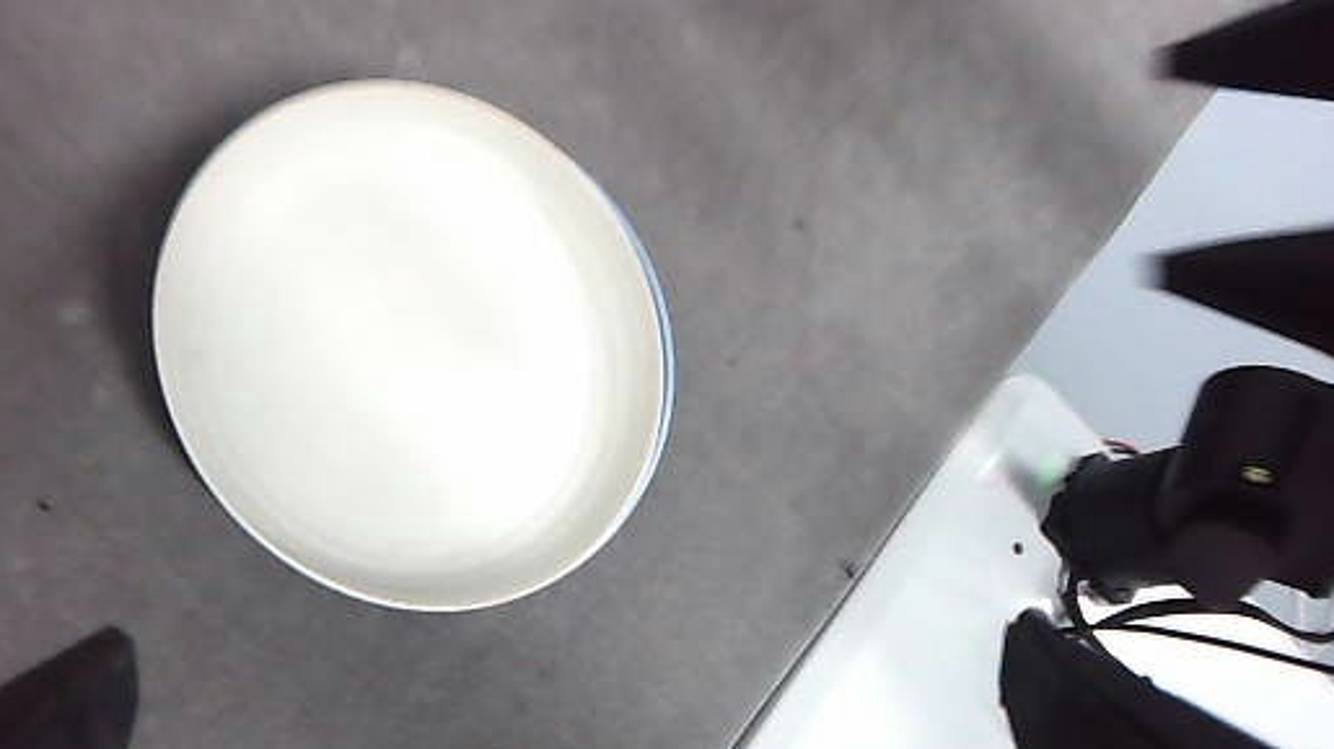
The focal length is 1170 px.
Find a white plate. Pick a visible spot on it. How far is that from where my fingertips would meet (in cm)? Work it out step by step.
Where the fingertips would meet: pixel (583, 654), depth ≈ 12.3 cm
White plate: pixel (405, 340), depth ≈ 46.4 cm
Forward = object depth - fingertip depth = 46.4 - 12.3 = 34.1 cm
Right of the fingertips ≈ -6.8 cm
Down from the fingertips ≈ -4.2 cm
Distance = √(forward² + right² + down²) = √(34.1² + (-6.8)² + (-4.2)²) = 35.0 cm
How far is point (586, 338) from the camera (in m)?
0.493
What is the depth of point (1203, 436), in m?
0.471
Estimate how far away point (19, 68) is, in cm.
43.6
